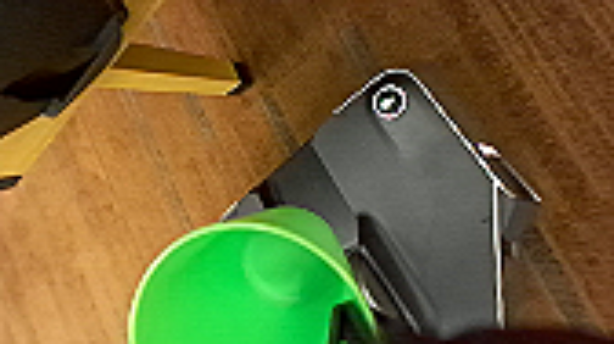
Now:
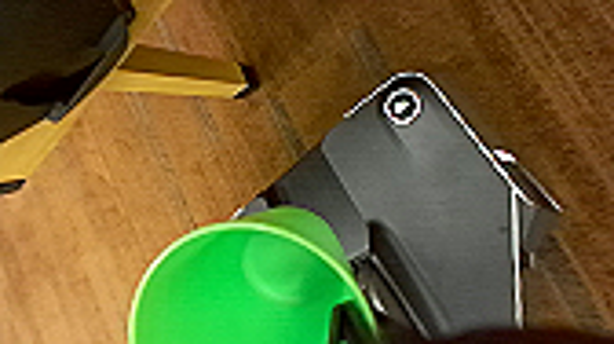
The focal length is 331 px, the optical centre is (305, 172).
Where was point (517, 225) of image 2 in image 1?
[498, 217]
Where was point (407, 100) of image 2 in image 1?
[394, 96]
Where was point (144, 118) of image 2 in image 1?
[137, 115]
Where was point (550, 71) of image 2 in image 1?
[532, 67]
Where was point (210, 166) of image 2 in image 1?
[203, 163]
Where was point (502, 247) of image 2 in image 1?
[484, 238]
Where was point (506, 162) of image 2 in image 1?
[487, 155]
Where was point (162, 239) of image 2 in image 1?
[158, 237]
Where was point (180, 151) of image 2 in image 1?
[174, 148]
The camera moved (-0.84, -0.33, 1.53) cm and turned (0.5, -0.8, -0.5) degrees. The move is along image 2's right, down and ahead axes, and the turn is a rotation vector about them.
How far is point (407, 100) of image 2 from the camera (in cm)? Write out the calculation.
In image 1: (394, 96)
Lens distortion: small
Without the rotation = (394, 96) rotated by (-0.5, 0.8, 0.5) degrees = (399, 100)
Shift in x = 399 − 407 = -8 px, too small to triangulate
Estimated depth ≈ 50.4 cm
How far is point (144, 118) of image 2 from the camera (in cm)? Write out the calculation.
In image 1: (137, 115)
Lens distortion: small
Without the rotation = (137, 115) rotated by (-0.5, 0.8, 0.5) degrees = (143, 117)
Shift in x = 143 − 144 = -1 px, too small to triangulate
Estimated depth ≈ 140.1 cm
